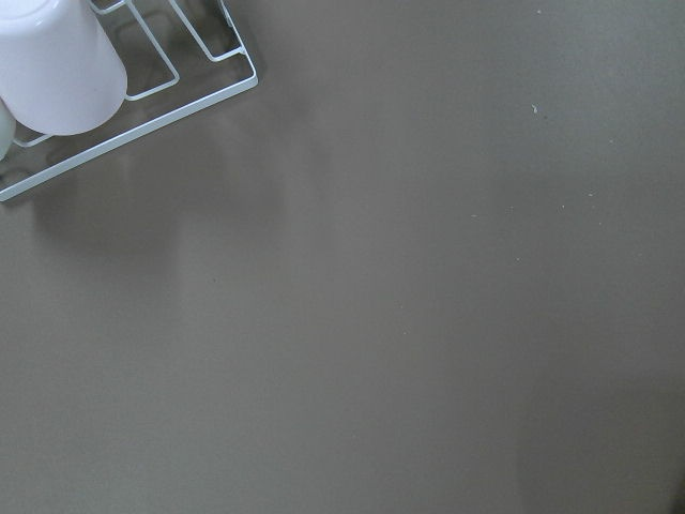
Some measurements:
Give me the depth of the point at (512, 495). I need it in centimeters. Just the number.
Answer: 38.3
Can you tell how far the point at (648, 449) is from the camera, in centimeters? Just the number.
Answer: 39.0
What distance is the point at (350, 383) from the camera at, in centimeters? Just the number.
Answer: 38.7
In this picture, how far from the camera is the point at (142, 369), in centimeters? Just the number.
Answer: 38.3
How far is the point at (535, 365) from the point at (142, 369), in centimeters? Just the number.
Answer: 30.6
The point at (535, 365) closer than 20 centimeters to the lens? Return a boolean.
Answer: false
